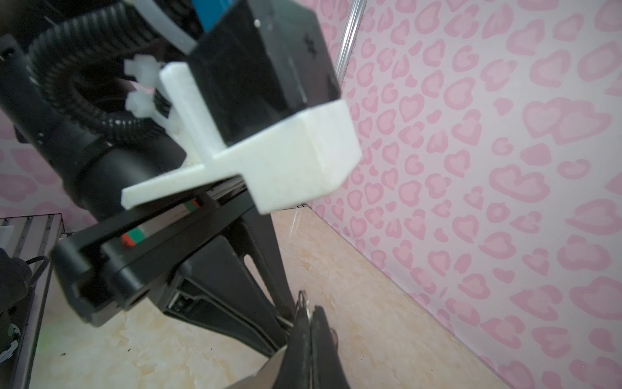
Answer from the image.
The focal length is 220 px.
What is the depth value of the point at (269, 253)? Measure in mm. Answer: 120 mm
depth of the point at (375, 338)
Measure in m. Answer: 0.474 m
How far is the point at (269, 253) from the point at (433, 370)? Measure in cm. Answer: 53.1 cm
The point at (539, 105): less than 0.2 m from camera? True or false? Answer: false
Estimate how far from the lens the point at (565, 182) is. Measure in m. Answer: 0.426 m
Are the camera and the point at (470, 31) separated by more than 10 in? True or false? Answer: true
